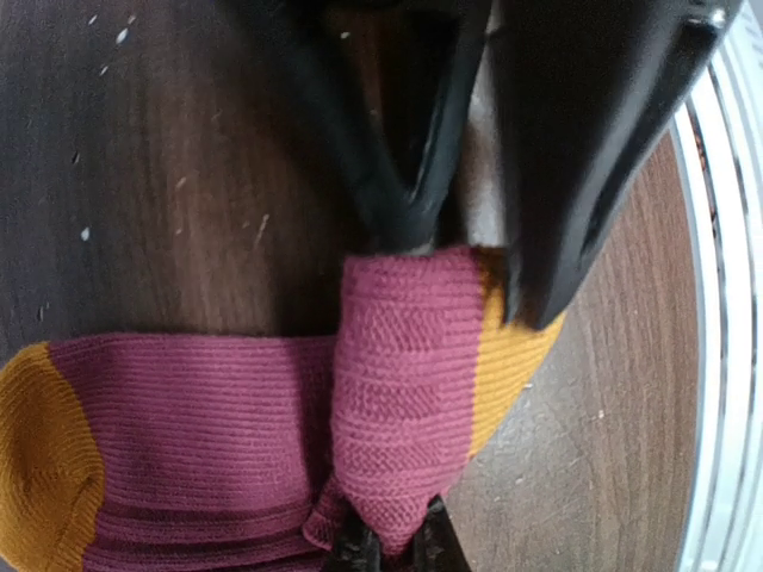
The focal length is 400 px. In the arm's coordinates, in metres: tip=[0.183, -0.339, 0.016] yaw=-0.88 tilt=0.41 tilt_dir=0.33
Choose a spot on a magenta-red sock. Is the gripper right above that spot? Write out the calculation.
Magenta-red sock: at (203, 441)
Going straight down, the gripper lands at: (396, 506)
Gap right in the image ≈ -0.047 m
Gap up in the image ≈ 0.018 m
Image right, in the arm's axes = (cos(yaw), sin(yaw)) = (cos(-0.88), sin(-0.88)) = (0.637, -0.771)
Image up, in the arm's axes = (-sin(yaw), cos(yaw)) = (0.771, 0.637)
Move = gap right · image right + gap up · image up = -0.047 · (0.637, -0.771) + 0.018 · (0.771, 0.637) = (-0.016, 0.048) m
New position = tip + move = (0.183, -0.339) + (-0.016, 0.048) = (0.167, -0.291) m
Distance to move = √((-0.016)² + 0.048²) = 0.051 m
Lined up (within 0.02 m)? 0.051 ≥ 0.02, so no
